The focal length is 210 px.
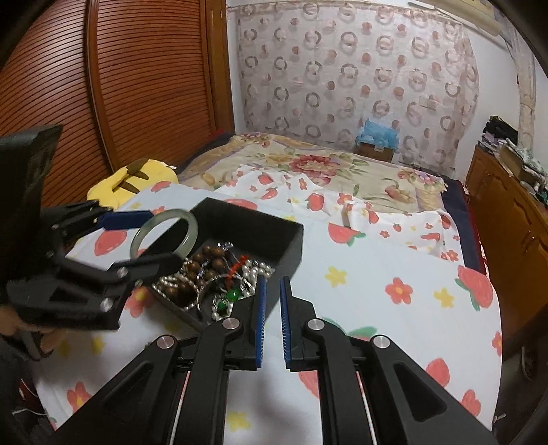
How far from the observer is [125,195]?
0.558 m

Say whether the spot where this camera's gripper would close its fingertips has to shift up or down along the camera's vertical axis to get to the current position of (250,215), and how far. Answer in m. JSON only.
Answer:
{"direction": "up", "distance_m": 0.053}

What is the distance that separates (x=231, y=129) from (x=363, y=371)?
2346 mm

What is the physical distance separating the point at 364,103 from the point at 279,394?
2.019 metres

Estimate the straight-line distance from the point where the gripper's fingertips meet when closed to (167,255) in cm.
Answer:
7.7

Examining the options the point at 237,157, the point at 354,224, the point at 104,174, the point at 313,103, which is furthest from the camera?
the point at 313,103

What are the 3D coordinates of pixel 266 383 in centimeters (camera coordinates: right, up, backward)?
(-0.5, -12.7, -14.2)

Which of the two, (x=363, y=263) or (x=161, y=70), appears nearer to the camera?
(x=363, y=263)

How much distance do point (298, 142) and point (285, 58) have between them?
3.438 feet

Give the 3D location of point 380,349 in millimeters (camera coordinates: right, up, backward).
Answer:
(39, -43, -60)

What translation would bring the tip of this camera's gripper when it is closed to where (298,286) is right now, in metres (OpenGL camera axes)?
(0.026, -0.022, -0.086)

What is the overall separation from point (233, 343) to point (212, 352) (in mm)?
10

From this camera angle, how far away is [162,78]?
2.373 ft

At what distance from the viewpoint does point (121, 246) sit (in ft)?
0.897

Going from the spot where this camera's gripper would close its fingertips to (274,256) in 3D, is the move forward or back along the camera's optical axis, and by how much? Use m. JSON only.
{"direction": "forward", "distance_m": 0.102}

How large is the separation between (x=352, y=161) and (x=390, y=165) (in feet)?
0.783

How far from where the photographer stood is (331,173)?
3.314 ft

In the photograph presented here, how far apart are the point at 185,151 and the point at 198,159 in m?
0.125

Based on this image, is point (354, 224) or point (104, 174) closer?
point (354, 224)

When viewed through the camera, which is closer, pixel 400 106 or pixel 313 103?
pixel 400 106

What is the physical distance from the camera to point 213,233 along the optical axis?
268 mm

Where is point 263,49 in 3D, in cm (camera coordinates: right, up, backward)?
(-8.9, 174.4, -146.9)

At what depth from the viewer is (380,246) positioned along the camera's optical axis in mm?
247

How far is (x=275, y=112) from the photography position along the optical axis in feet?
6.216

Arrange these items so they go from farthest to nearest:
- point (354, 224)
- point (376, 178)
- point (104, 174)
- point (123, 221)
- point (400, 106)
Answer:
point (400, 106)
point (376, 178)
point (104, 174)
point (354, 224)
point (123, 221)

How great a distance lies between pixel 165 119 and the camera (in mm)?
860

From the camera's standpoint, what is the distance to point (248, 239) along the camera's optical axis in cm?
24.1
